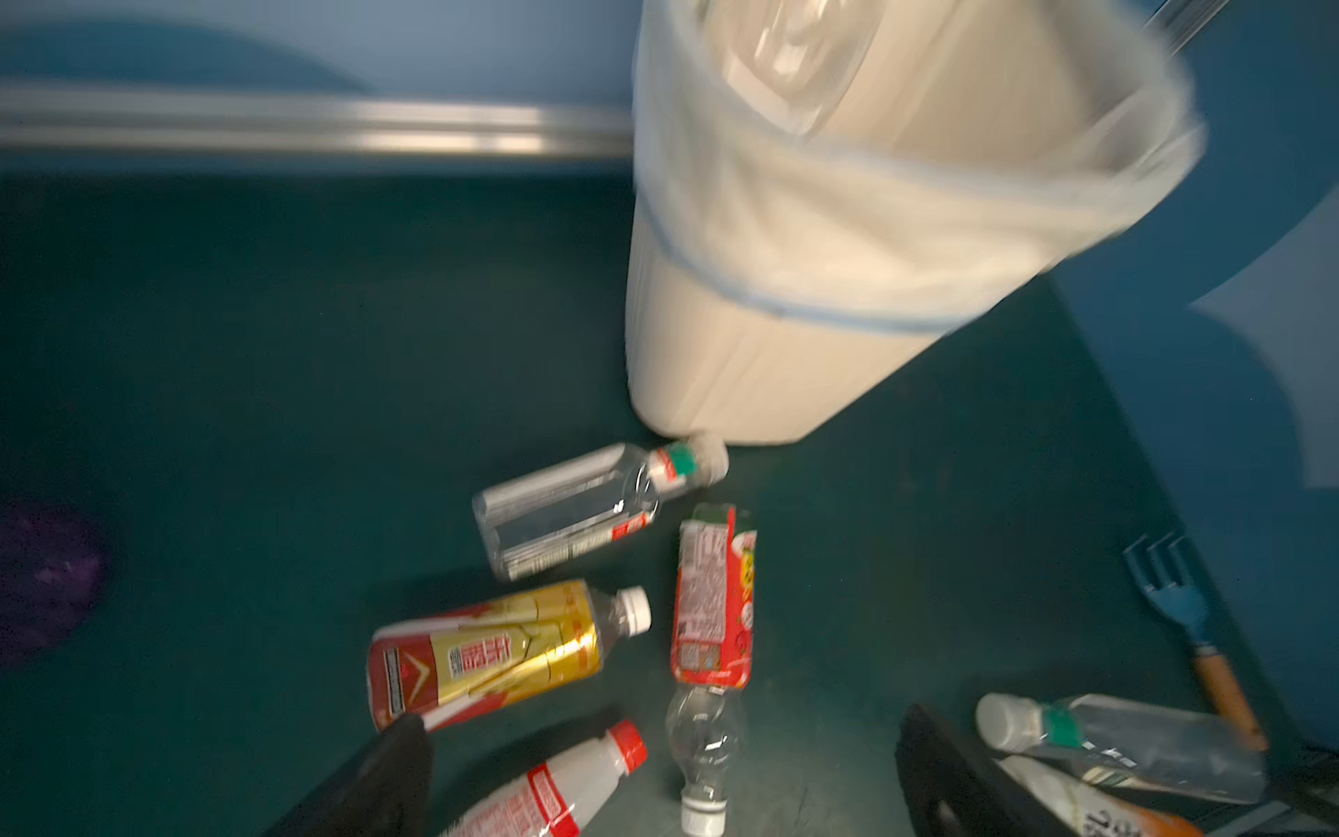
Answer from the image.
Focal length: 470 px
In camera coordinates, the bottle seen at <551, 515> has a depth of 342 millimetres.
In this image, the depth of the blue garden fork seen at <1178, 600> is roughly 482 millimetres.
